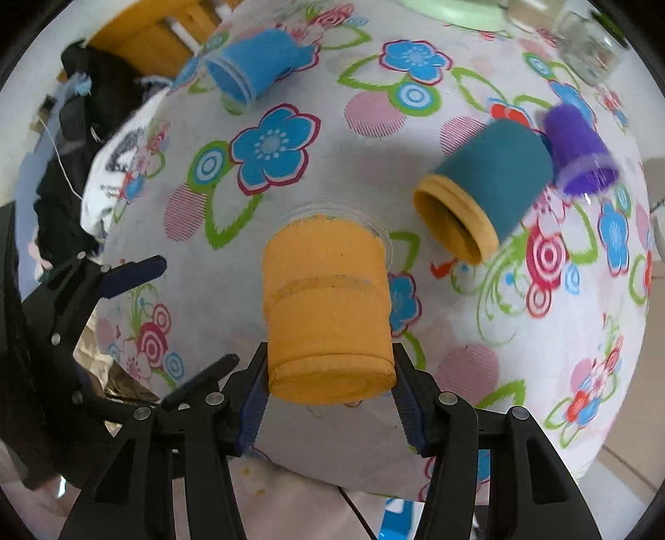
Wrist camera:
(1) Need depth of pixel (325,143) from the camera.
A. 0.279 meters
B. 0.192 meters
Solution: B
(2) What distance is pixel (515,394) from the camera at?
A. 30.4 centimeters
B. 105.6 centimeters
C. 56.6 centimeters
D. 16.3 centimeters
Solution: D
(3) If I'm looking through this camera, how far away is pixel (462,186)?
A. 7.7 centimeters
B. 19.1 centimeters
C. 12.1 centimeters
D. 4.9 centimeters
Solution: C
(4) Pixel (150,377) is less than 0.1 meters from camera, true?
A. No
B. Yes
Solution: A
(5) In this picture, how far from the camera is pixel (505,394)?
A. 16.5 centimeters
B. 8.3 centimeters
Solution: A
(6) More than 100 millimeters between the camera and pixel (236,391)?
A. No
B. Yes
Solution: A
